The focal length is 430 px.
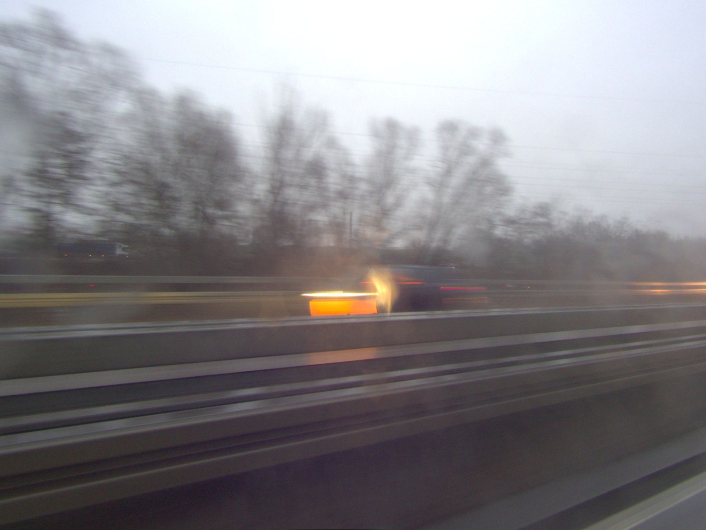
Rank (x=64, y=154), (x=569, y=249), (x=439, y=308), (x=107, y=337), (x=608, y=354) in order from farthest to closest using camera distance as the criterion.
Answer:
(x=569, y=249), (x=64, y=154), (x=107, y=337), (x=608, y=354), (x=439, y=308)

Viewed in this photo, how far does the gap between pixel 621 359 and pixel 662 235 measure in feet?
120

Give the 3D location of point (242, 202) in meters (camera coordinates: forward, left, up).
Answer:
(19.23, 4.91, 2.67)

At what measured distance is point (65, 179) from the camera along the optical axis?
2249cm

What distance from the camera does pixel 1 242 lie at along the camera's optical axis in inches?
598

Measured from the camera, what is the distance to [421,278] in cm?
1112

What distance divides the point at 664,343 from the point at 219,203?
1660cm

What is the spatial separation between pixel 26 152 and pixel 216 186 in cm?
1311

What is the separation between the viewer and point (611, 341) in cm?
508

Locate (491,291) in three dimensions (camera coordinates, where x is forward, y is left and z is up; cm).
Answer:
(1874, -590, -108)

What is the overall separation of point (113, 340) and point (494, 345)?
33.4 ft

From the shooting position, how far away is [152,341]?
11.4 m

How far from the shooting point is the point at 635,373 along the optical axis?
4.46 meters

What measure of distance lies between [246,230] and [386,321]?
16.5 m

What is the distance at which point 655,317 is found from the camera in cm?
527

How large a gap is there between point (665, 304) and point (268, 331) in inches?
193

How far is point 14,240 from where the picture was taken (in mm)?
14996

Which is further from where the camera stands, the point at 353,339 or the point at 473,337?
the point at 473,337

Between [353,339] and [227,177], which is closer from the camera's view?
[353,339]

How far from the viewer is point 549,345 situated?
5.07 m

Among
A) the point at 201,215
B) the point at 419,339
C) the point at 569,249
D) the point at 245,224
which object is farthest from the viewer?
the point at 569,249

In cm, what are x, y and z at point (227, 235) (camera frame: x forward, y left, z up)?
(1948, 568, 129)

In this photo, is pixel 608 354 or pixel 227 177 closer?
pixel 608 354
